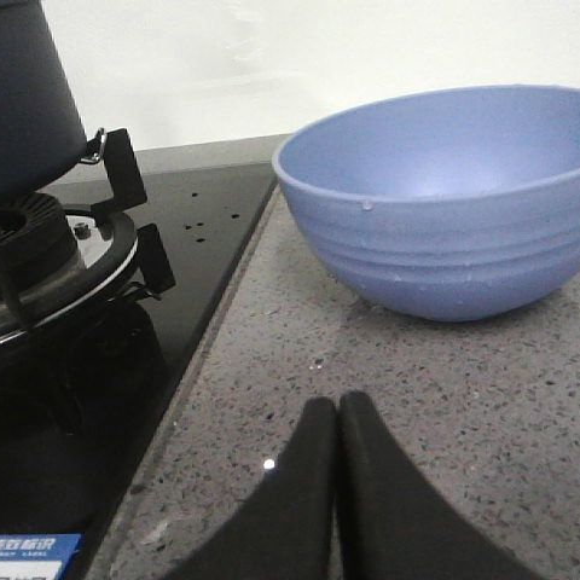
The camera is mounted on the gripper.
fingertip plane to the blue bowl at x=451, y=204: 3.2in
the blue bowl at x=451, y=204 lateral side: right
